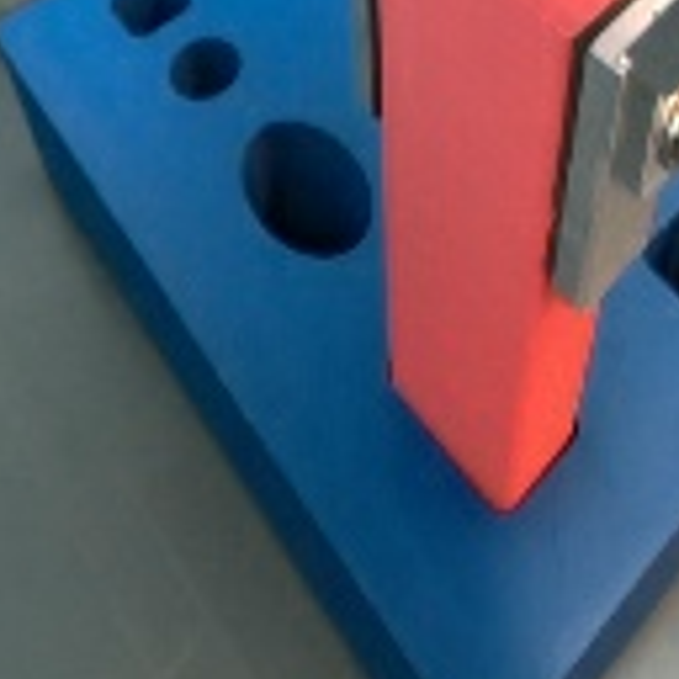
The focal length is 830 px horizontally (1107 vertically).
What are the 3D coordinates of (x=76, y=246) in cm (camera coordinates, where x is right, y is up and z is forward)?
(-8.9, 2.4, 29.9)

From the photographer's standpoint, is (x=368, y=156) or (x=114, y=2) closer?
(x=368, y=156)

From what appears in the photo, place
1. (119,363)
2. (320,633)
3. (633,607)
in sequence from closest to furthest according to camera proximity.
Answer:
(633,607)
(320,633)
(119,363)

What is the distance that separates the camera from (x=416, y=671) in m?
0.171

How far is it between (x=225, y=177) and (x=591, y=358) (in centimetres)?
10.8

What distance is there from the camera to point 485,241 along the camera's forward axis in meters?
0.145

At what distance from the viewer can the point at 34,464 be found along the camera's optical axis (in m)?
0.260

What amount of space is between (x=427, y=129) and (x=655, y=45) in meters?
0.048

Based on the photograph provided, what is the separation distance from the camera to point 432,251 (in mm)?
162

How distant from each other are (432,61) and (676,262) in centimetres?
13.6

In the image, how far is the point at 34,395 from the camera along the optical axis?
27.2cm

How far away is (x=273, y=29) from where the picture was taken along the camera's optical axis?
0.267m

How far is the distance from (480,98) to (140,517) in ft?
0.518

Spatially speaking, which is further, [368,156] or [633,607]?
[368,156]

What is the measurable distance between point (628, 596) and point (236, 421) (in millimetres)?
101

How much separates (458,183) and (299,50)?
13.1 centimetres

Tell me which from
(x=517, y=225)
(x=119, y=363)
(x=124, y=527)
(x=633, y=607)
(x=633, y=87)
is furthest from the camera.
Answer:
(x=119, y=363)

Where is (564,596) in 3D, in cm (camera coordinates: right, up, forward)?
(4.9, -4.2, 17.5)

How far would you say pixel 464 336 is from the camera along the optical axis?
0.545ft

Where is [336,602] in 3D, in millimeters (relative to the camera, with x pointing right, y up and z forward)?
(0, -49, 210)

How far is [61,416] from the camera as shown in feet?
0.877

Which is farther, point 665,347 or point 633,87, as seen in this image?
point 665,347

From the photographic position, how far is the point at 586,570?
177mm
